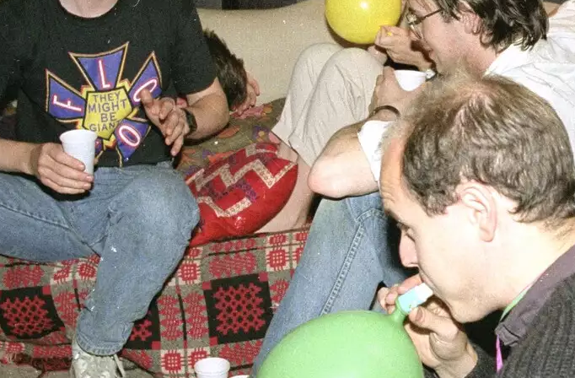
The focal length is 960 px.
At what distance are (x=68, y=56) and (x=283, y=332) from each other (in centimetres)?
103

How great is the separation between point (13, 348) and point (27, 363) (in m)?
0.06

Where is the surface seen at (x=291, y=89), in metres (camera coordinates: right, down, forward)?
(0.01, -0.33, 3.16)

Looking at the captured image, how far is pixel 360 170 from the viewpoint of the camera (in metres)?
2.05

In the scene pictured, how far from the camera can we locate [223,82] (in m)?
3.40

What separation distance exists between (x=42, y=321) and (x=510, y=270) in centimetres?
196

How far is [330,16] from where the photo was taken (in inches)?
122

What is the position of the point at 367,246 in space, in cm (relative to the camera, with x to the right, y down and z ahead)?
(18, 13, 222)

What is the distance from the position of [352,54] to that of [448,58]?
0.93 m

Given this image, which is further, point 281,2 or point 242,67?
point 281,2

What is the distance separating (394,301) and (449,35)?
70 cm

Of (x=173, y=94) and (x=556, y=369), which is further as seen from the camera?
(x=173, y=94)

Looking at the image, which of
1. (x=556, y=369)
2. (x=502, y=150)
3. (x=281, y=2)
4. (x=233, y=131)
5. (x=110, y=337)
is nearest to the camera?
(x=556, y=369)

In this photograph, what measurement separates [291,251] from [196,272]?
0.28 meters

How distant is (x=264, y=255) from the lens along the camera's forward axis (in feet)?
9.23

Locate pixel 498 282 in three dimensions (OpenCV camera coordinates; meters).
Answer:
(0.27, 0.12, 1.21)

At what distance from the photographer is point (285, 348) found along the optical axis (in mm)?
1434

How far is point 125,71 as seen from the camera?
2772 mm

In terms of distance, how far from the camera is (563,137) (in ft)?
3.97

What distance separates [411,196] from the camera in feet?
4.11

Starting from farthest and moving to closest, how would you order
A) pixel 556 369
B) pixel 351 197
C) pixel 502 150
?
pixel 351 197
pixel 502 150
pixel 556 369

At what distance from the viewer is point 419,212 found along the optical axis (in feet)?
4.11

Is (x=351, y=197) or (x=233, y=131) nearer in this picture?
(x=351, y=197)
